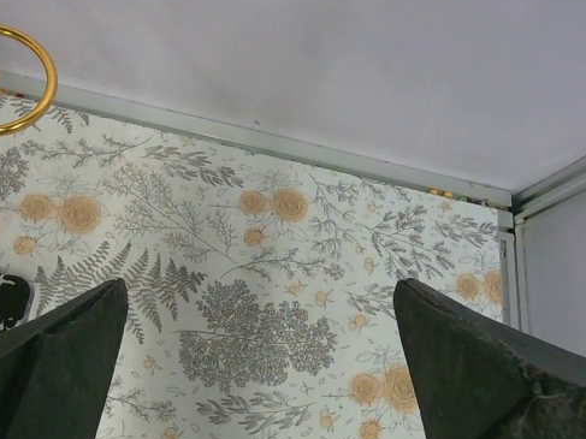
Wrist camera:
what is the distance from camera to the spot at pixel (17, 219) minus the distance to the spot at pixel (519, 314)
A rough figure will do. -13 cm.
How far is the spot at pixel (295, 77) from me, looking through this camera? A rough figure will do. 46 cm.
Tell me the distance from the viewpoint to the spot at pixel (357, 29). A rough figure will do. 40 cm.
